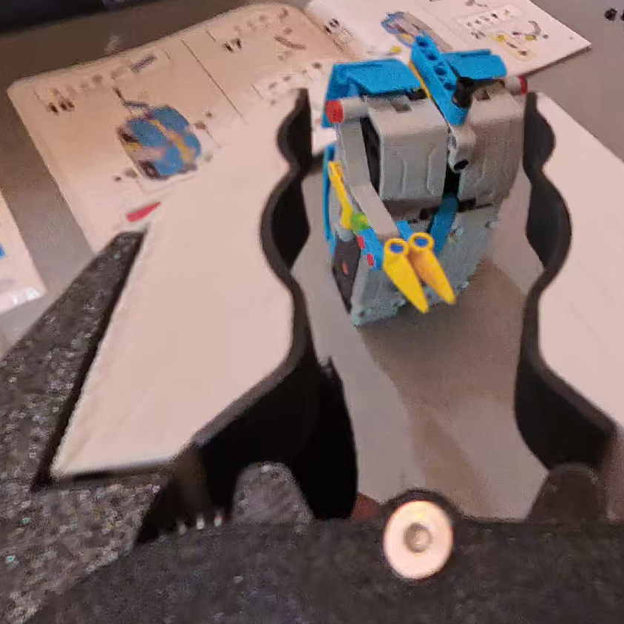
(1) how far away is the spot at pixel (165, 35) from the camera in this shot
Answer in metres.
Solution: 0.367 m.
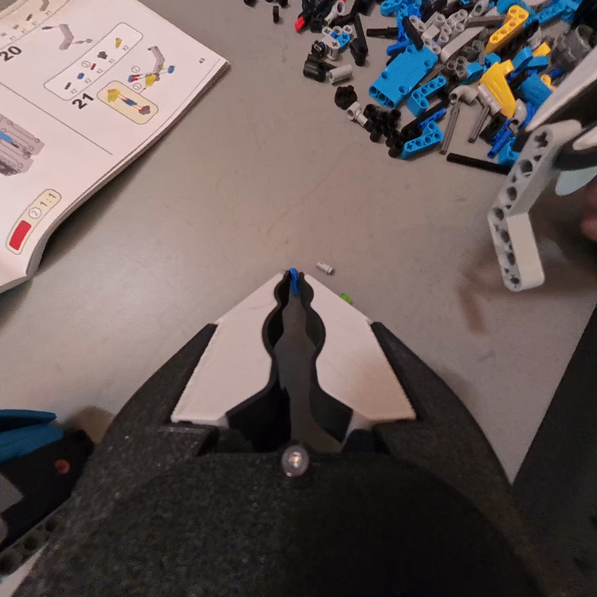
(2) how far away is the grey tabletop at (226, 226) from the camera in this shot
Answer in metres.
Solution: 0.157 m.
